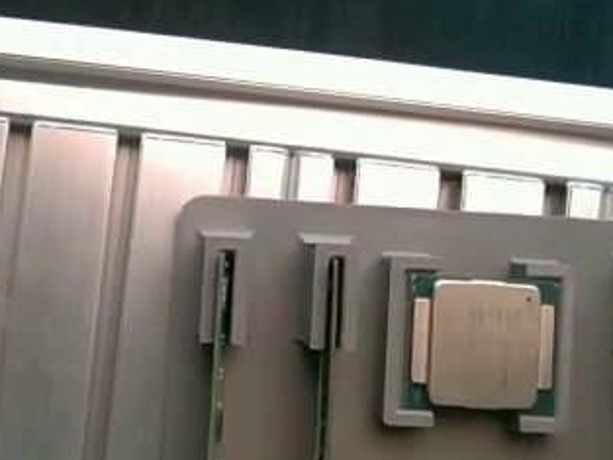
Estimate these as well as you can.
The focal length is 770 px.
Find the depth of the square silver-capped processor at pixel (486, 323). Roughly 262 mm
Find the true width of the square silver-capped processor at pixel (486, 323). Roughly 37 mm
